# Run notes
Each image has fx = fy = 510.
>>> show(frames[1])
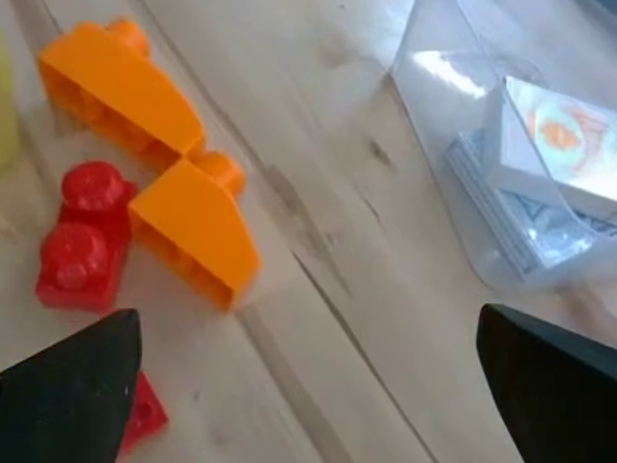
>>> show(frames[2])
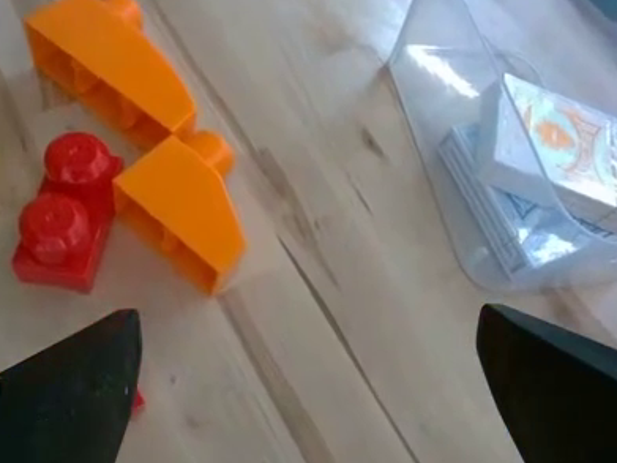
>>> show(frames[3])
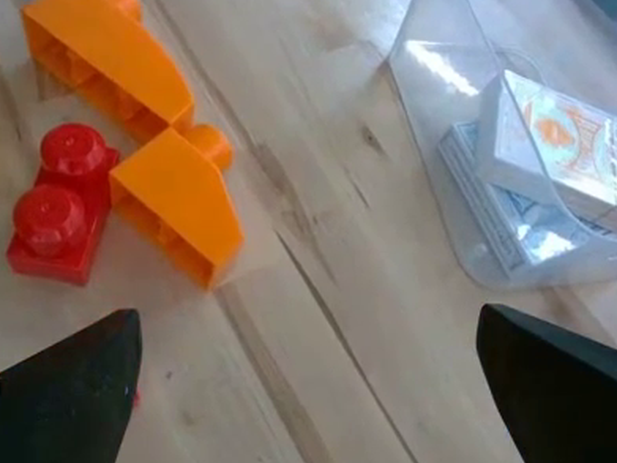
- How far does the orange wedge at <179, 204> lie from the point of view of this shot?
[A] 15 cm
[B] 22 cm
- [B] 22 cm
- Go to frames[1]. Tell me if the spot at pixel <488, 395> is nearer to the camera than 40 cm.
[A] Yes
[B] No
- [A] Yes
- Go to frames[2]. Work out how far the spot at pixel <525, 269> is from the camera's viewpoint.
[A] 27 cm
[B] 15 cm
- [A] 27 cm
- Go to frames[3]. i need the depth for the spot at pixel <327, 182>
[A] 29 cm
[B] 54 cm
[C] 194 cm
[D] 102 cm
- [A] 29 cm
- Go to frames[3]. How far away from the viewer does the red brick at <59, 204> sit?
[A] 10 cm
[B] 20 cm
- [B] 20 cm
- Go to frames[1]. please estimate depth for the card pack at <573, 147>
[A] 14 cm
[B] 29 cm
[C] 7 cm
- [B] 29 cm
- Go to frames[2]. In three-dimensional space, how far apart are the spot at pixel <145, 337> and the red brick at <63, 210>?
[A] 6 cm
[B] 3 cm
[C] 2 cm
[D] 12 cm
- [A] 6 cm
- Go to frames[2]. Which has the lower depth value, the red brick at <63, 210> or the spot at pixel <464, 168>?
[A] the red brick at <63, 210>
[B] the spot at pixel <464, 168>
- [A] the red brick at <63, 210>
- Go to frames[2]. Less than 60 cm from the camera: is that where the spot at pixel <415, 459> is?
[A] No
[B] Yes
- [B] Yes
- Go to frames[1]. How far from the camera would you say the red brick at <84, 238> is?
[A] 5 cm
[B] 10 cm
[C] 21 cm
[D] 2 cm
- [C] 21 cm
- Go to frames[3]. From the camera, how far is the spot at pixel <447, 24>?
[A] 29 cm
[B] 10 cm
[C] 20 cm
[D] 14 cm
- [A] 29 cm
